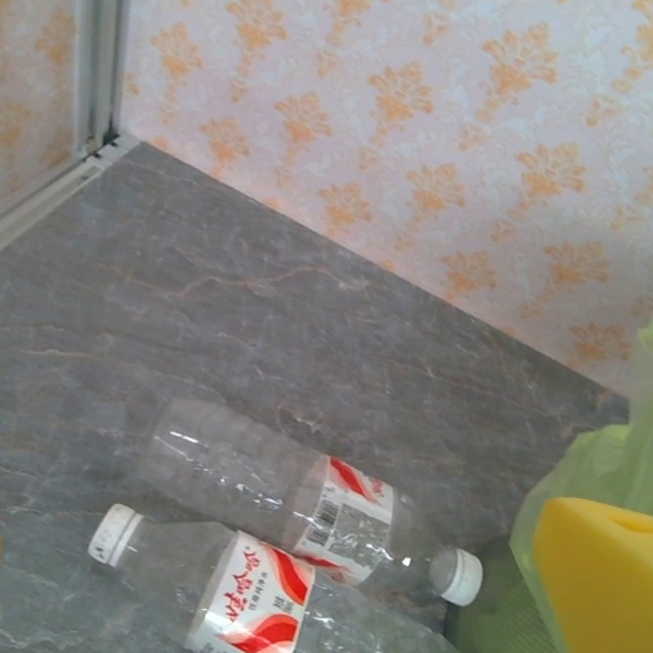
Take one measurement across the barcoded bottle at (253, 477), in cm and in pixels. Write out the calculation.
True span: about 25.6 cm
Edge pixels: (129, 416), (478, 589)
Span in pixels = sqrt((478 - 129)^2 + (589 - 416)^2) = 390 px
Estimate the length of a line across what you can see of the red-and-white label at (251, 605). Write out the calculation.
True span: about 5.1 cm
Edge pixels: (209, 588), (300, 625)
Span in pixels = sqrt((300 - 209)^2 + (625 - 588)^2) = 98 px
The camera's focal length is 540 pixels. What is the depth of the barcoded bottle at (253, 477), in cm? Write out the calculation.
Depth = focal length * true span / span in pixels = 540 * 25.6 / 390 = 35.4 cm
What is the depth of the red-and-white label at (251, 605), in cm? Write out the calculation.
Depth = focal length * true span / span in pixels = 540 * 5.1 / 98 = 28.1 cm
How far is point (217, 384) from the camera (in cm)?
42.7
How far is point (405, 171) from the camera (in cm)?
50.6
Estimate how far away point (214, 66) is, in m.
0.523
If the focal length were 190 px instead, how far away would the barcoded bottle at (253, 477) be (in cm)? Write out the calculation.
Depth = focal length * true span / span in pixels = 190 * 25.6 / 390 = 12.5 cm
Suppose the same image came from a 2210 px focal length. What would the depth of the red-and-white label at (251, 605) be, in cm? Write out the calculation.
Depth = focal length * true span / span in pixels = 2210 * 5.1 / 98 = 115.0 cm
